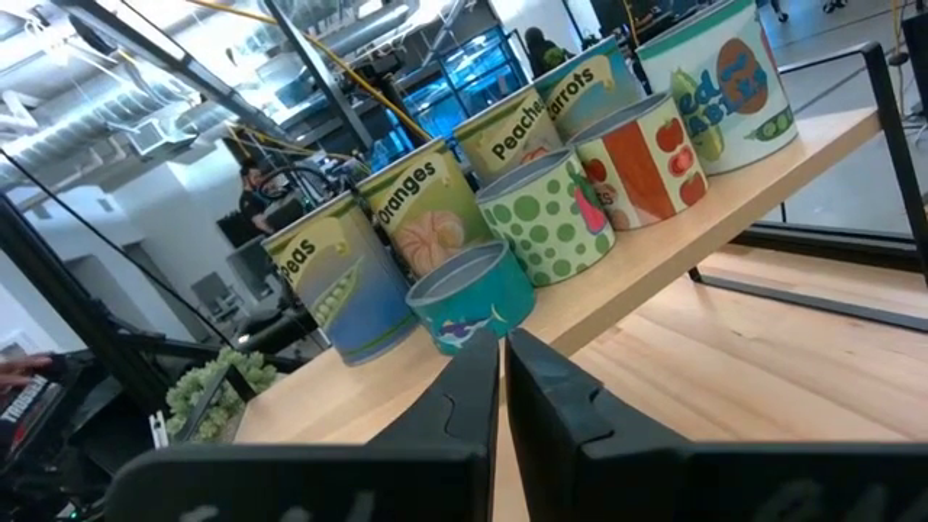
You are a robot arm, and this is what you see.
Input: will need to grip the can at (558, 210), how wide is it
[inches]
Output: 1.9 in
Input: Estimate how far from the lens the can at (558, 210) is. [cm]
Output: 23.8 cm
